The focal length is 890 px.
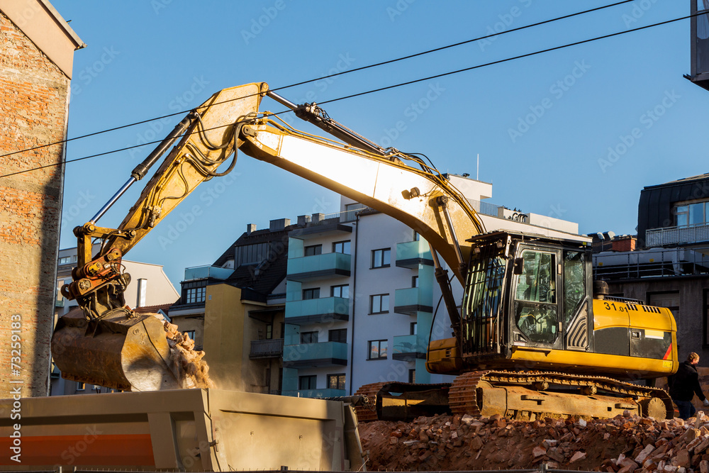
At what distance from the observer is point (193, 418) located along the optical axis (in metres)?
7.12

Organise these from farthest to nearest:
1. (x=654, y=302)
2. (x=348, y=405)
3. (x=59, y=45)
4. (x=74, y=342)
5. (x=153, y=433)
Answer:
(x=654, y=302) → (x=59, y=45) → (x=74, y=342) → (x=348, y=405) → (x=153, y=433)

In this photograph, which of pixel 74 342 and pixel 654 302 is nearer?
pixel 74 342

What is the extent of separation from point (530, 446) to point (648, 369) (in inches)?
197

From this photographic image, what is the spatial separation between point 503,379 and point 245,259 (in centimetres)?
4778

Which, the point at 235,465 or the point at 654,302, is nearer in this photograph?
the point at 235,465

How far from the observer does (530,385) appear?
14578 mm

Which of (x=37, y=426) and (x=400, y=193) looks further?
(x=400, y=193)

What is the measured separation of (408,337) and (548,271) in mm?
29475

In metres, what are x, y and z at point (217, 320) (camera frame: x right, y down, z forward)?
(-7.97, 4.86, 51.53)

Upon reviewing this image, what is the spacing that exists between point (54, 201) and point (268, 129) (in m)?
10.4

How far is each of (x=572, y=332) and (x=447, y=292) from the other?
8.03 feet

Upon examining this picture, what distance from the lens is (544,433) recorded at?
12.1 m

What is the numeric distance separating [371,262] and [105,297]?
37331 millimetres

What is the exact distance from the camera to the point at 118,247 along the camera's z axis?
448 inches

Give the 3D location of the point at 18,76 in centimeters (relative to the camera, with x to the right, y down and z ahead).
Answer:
(-832, -396, 2195)

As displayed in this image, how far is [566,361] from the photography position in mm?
14711

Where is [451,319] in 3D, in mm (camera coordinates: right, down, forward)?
(1713, 1457, 15594)

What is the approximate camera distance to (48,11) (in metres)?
22.9

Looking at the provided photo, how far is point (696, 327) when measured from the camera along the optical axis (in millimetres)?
32781

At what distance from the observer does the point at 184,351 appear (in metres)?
10.7

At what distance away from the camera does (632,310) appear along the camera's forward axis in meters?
15.9

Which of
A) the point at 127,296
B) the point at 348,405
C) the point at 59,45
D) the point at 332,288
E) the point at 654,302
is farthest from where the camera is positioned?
the point at 127,296
